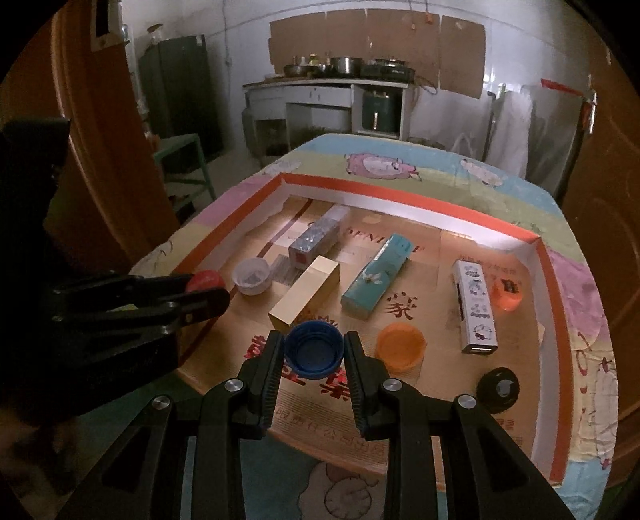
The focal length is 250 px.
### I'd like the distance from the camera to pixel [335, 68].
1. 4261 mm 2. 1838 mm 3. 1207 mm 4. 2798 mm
3.

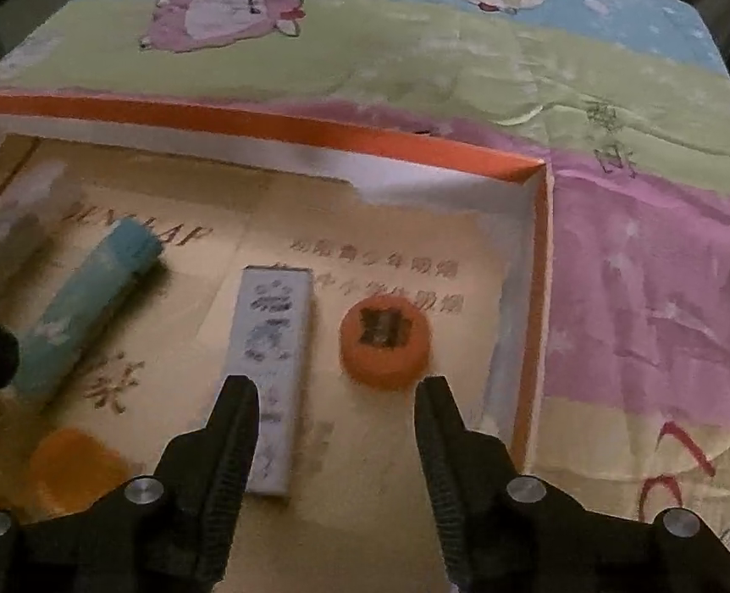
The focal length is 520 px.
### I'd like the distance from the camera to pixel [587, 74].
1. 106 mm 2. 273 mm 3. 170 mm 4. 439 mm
2.

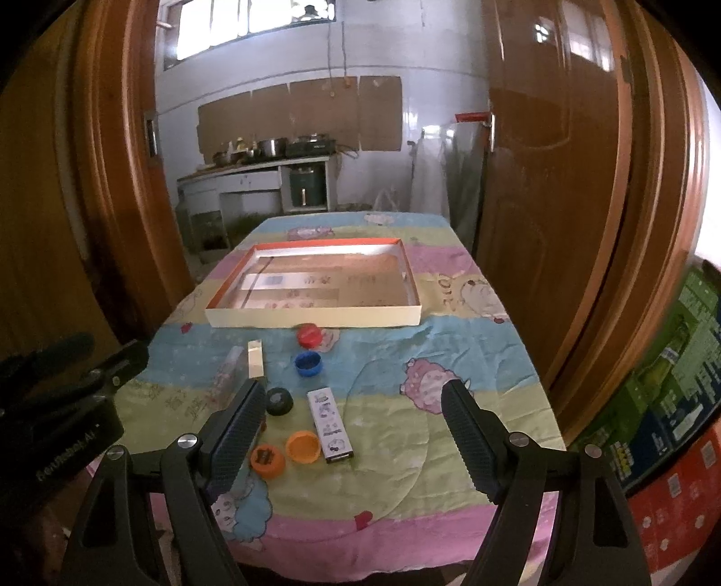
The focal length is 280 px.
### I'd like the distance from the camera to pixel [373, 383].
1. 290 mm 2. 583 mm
1.

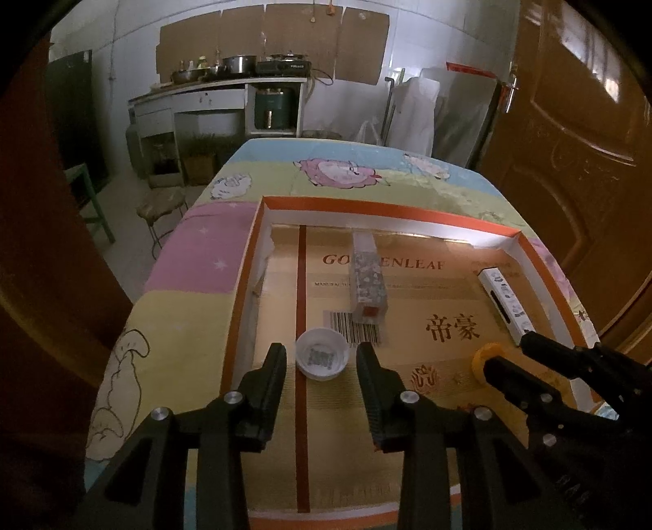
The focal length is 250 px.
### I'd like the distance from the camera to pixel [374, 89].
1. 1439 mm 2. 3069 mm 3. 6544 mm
1.

